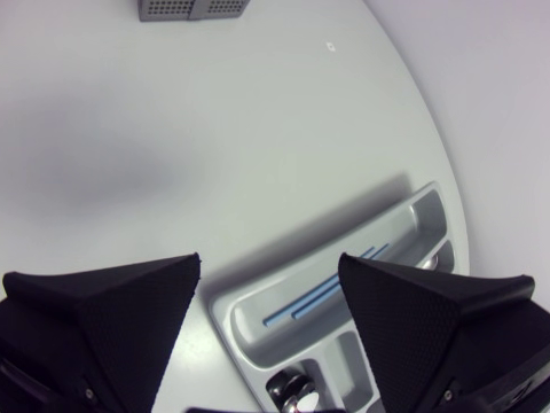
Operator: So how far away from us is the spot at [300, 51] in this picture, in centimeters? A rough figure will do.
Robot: Approximately 34 centimeters.
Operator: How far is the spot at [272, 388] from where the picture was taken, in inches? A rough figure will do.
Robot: About 8 inches from the camera.
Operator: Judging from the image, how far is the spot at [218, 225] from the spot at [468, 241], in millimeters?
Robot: Estimated: 639 millimeters.
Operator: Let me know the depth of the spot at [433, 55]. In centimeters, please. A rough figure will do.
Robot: The camera is 45 centimeters from the spot at [433, 55].
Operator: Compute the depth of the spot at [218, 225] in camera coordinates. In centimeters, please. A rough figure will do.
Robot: Maybe 24 centimeters.
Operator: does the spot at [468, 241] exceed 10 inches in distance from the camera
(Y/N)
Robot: Y
